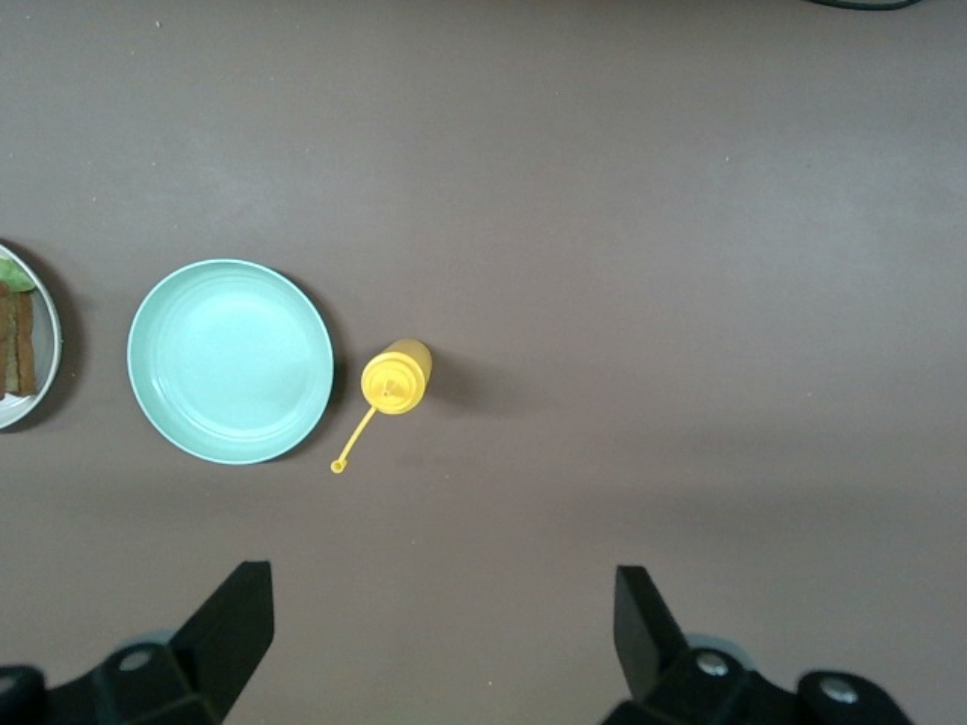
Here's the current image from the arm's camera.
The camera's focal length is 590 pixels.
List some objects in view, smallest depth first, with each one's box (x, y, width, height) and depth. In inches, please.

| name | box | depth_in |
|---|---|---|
| yellow squeeze bottle | [331, 338, 101, 136] | 17.0 |
| green lettuce | [0, 258, 35, 34] | 21.6 |
| white plate | [0, 245, 62, 184] | 22.4 |
| brown bread slice | [12, 292, 24, 104] | 22.5 |
| turquoise plate | [127, 260, 207, 204] | 22.7 |

